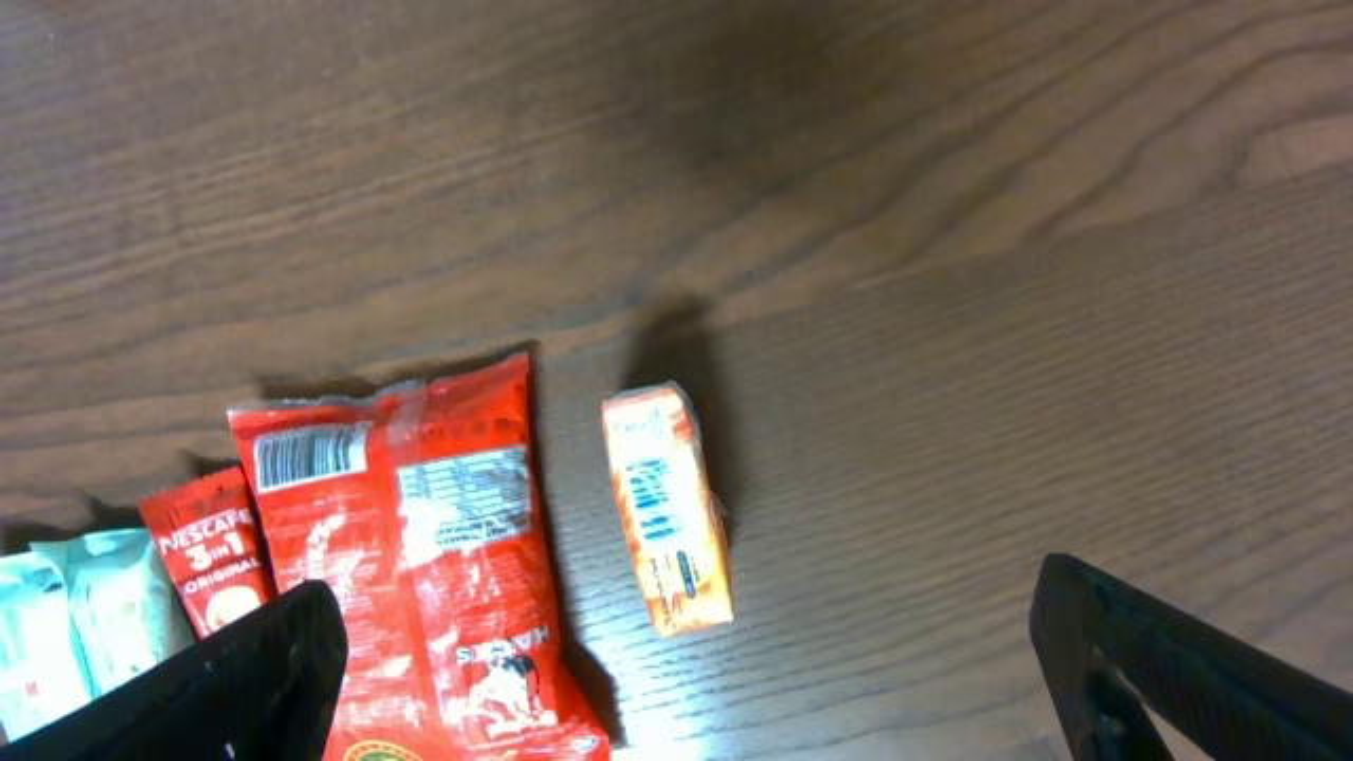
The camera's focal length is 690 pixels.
teleop here, will the small orange box fit between the pads at 6 centimetres open?
yes

Measure longest side of the small orange box. Round it. Reply in plain English.
The estimate for the length of the small orange box is 8 centimetres.

Pick the farther one: the small orange box or the red packet @ (199, 516). Reply in plain English.
Given the small orange box and the red packet @ (199, 516), the farther one from the lens is the red packet.

Distance of the barcode @ (303, 455) from the lens? Round it. Reply in plain English.
Measured from the camera, the barcode @ (303, 455) is 24 centimetres away.

